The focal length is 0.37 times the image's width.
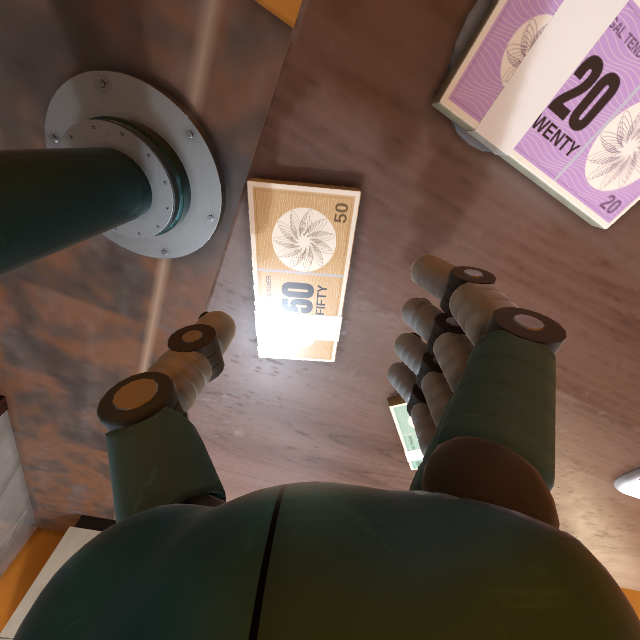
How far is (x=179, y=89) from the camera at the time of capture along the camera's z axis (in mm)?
692

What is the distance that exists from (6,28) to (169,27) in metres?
0.393

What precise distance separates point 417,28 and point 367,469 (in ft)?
1.388

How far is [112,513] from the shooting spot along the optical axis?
2243mm

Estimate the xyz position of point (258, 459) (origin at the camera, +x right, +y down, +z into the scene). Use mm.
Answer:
(-82, 187, 350)

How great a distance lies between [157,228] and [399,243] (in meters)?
0.805

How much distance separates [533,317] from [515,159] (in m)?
0.125

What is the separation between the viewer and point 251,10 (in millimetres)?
612

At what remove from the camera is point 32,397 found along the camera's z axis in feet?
4.564

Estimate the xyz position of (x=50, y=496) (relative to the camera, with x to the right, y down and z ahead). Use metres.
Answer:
(-2.121, 1.389, 2.060)

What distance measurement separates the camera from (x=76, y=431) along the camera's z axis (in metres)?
1.565

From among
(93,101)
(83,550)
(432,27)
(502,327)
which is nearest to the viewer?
(83,550)

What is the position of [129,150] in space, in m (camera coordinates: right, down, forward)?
(-0.473, -0.421, 0.650)

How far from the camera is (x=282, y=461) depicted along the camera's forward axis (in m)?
0.353

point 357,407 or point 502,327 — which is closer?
point 502,327

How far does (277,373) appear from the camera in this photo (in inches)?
10.19

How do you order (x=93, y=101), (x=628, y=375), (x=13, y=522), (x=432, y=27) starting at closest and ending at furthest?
(x=432, y=27) → (x=628, y=375) → (x=93, y=101) → (x=13, y=522)

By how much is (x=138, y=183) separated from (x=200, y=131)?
0.225 metres

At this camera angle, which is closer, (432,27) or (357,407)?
(432,27)

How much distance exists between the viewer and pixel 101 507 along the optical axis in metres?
2.174

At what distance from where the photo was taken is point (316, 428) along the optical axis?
1.019ft

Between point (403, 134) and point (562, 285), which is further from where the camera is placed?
point (562, 285)

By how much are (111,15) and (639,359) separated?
3.794ft
